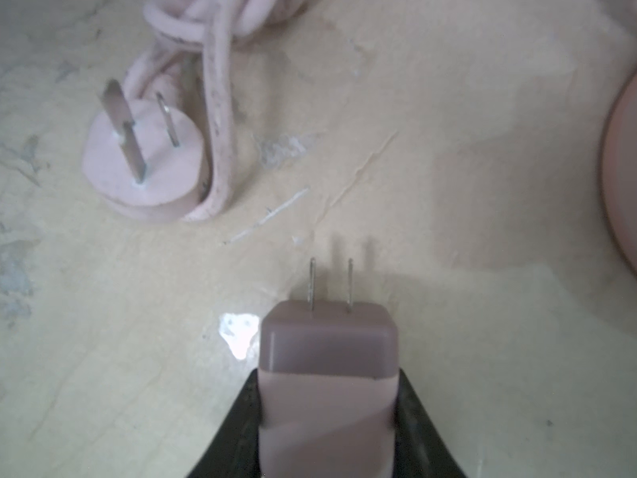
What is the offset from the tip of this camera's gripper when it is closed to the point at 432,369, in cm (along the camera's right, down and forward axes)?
(4.1, -0.5, 0.3)

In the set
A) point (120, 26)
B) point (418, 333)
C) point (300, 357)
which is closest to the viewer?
point (300, 357)

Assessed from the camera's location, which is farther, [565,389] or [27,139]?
[27,139]

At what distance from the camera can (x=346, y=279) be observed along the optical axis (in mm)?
103

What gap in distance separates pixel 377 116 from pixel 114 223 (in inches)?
4.65

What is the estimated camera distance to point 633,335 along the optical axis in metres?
0.088

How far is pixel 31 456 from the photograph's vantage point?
12.3 cm

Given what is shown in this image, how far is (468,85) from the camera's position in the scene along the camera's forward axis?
9.7cm

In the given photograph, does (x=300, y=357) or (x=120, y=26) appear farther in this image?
(x=120, y=26)

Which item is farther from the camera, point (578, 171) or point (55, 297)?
point (55, 297)

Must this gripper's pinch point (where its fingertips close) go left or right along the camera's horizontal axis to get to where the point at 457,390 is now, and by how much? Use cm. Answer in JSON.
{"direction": "right", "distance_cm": 4.9}

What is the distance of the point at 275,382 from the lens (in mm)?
76

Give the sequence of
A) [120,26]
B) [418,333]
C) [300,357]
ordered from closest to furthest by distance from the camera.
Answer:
[300,357] → [418,333] → [120,26]

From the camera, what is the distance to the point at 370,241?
10.2 centimetres

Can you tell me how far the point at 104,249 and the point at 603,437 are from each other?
0.656ft

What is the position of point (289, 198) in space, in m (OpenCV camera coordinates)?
(-0.011, -0.015, 0.107)

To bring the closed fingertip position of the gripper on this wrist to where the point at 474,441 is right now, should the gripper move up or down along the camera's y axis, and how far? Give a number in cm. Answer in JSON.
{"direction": "down", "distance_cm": 1.8}

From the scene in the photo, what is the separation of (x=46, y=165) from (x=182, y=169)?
0.284 feet

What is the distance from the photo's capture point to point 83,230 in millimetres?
121

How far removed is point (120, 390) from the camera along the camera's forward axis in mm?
117

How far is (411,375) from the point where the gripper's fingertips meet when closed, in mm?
33

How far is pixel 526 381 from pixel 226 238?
12.1 centimetres

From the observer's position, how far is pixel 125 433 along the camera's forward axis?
11.6cm

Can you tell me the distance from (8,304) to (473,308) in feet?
0.651

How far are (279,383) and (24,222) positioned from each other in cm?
13.9

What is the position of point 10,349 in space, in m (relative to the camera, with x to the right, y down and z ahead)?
(-0.139, 0.047, 0.125)

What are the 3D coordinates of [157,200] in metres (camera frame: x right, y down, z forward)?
(-0.051, -0.011, 0.086)
